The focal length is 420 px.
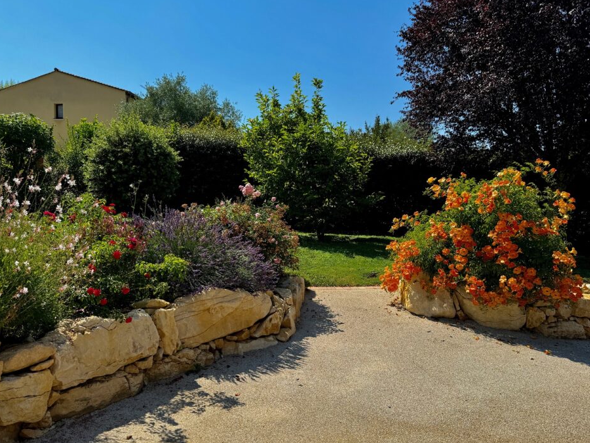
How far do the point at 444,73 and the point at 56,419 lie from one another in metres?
9.78

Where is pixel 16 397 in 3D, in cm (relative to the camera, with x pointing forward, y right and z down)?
(240, -162, 102)

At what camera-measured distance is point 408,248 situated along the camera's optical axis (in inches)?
197

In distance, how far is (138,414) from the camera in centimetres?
279

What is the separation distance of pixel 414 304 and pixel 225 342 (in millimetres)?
2432

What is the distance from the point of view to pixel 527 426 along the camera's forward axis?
2.73 meters

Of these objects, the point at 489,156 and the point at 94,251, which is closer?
the point at 94,251

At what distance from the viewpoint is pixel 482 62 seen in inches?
348

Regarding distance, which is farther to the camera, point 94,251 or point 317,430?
point 94,251

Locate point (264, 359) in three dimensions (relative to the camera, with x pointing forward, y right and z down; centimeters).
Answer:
(376, -27, 125)

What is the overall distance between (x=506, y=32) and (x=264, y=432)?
854cm

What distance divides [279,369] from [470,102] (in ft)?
23.7

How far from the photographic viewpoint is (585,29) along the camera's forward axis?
7562 mm

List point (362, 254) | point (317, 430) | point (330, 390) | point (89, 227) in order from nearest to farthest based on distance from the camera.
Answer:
point (317, 430)
point (330, 390)
point (89, 227)
point (362, 254)

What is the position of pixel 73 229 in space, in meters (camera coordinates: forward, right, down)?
(3.78, -2.01, 0.08)

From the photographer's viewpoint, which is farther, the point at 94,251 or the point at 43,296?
the point at 94,251

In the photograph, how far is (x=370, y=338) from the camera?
4.31 metres

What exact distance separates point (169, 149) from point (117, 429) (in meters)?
7.64

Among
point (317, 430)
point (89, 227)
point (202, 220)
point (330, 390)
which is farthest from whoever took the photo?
point (202, 220)

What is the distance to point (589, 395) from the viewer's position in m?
3.22

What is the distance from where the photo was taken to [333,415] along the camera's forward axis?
2833mm

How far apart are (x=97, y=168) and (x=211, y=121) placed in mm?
13020

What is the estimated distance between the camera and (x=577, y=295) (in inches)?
175
